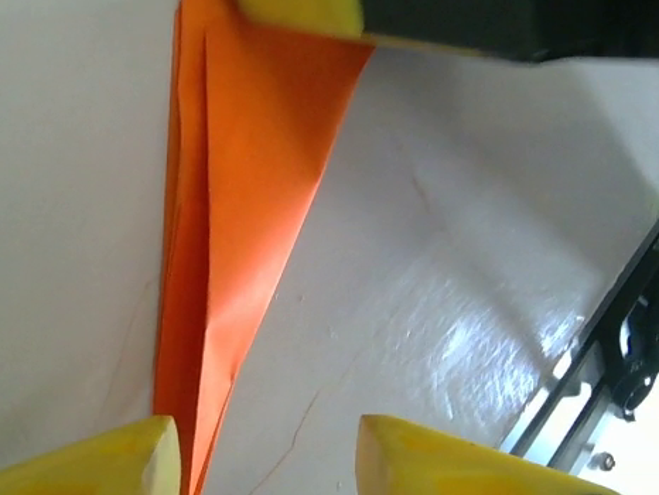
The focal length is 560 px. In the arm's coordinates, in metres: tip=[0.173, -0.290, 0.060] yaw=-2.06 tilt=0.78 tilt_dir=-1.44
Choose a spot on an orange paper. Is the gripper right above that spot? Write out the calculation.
Orange paper: at (262, 95)
Where the gripper would land: (138, 381)
Offset right in the picture ≈ 0.034 m
Offset up in the picture ≈ 0.070 m
Picture right, in the arm's axes = (cos(yaw), sin(yaw)) = (cos(-2.06), sin(-2.06)) = (-0.470, -0.883)
Picture up, in the arm's axes = (-sin(yaw), cos(yaw)) = (0.883, -0.470)
Move = offset right × picture right + offset up × picture up = 0.034 × (-0.470, -0.883) + 0.070 × (0.883, -0.470) = (0.046, -0.063) m
Goal = tip + move = (0.173, -0.290) + (0.046, -0.063) = (0.219, -0.353) m
Length of the move = √(0.046² + (-0.063)²) = 0.078 m
Lined up (within 0.02 m)? 0.078 ≥ 0.02, so no
